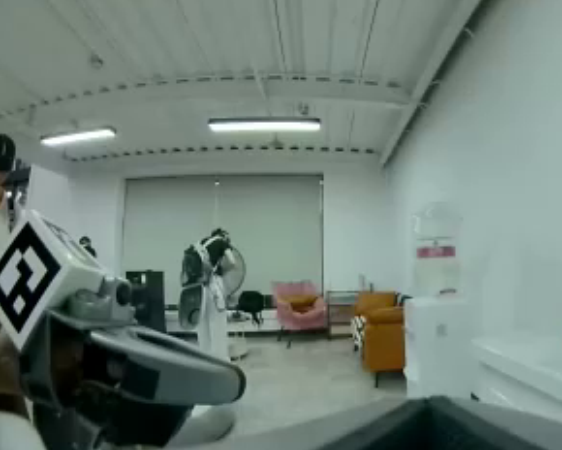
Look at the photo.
- point column 276, row 156 camera depth (cm): 499
- point column 276, row 402 depth value (cm): 223
- farthest of point column 444, row 154 and point column 456, row 214: point column 444, row 154
